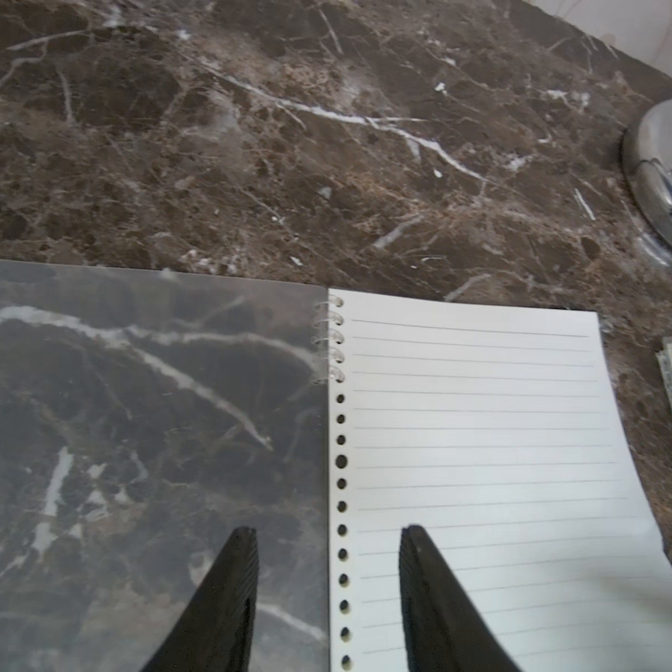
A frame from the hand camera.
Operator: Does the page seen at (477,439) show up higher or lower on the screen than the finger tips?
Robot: higher
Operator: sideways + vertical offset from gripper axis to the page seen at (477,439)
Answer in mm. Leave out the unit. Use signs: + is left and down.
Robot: [-83, 53]
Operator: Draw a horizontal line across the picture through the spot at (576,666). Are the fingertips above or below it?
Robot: above
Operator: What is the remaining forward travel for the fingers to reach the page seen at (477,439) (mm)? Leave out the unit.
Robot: 98
